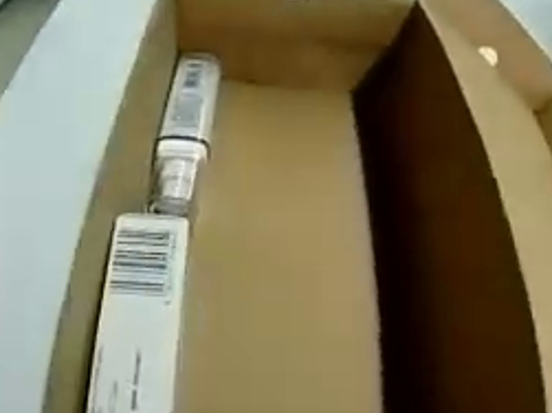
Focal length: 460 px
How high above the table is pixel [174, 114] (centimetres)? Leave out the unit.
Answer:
3.1
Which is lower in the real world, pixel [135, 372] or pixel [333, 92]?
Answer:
pixel [333, 92]
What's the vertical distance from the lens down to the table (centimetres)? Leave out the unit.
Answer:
21.1
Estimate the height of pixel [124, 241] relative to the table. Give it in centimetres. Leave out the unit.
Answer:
6.5
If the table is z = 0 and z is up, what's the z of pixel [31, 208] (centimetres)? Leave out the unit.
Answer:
0.0
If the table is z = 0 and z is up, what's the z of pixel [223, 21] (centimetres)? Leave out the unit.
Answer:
5.5
